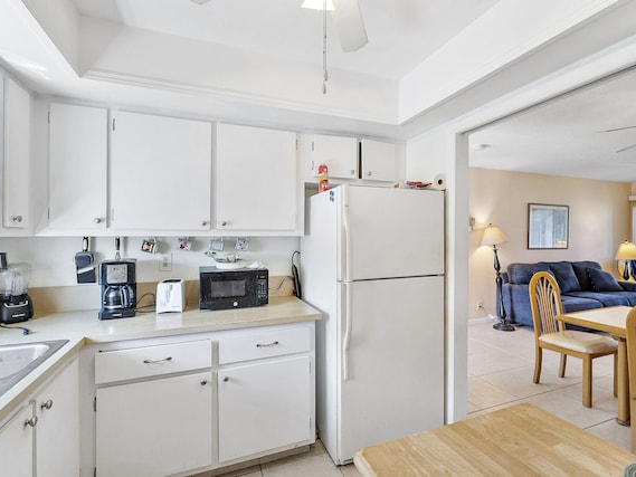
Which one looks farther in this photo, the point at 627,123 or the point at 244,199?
the point at 627,123

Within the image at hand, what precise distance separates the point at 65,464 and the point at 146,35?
2100 millimetres

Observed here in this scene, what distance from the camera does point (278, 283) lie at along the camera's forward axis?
2502 millimetres

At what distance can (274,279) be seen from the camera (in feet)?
8.17

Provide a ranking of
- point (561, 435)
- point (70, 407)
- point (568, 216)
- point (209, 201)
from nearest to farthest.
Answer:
point (561, 435) < point (70, 407) < point (209, 201) < point (568, 216)

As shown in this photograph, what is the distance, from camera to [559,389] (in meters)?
2.96

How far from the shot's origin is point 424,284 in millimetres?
2080

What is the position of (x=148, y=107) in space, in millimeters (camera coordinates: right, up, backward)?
(-1034, 794, -1938)

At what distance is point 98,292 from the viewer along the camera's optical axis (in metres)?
2.06

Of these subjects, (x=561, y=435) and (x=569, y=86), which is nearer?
(x=561, y=435)

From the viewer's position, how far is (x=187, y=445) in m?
1.71

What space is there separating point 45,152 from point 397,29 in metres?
2.02

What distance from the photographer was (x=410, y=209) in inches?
80.1

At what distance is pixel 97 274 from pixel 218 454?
4.32 ft

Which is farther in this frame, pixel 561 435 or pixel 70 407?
pixel 70 407

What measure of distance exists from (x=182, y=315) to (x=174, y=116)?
1.24 meters

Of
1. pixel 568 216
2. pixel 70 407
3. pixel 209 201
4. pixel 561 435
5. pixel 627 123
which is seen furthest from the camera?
pixel 568 216

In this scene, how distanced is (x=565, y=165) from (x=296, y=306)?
5.03m

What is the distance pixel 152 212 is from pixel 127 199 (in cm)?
15

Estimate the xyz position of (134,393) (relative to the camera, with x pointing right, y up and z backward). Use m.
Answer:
(-0.93, -0.79, -1.62)

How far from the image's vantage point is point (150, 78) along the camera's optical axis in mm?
1681

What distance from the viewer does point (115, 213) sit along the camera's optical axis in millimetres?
1877

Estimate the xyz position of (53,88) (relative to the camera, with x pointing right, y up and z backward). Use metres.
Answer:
(-1.42, 0.80, -1.70)
